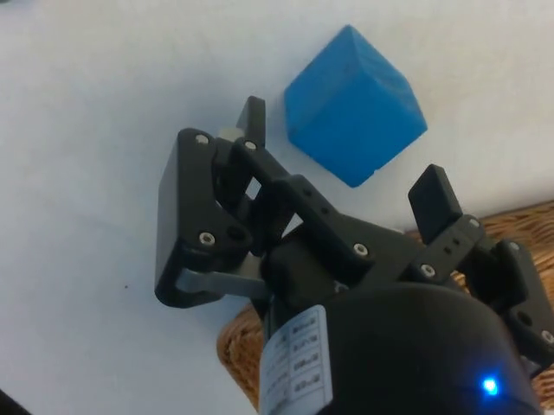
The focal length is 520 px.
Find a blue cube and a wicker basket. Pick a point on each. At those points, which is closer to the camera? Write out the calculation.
Blue cube: at (355, 114), depth ≈ 23.9 cm
Wicker basket: at (530, 226), depth ≈ 33.0 cm
Depths: 23.9 < 33.0
Closer to the camera: blue cube
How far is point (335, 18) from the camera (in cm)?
26.5
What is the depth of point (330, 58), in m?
0.260
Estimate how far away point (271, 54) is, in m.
0.277
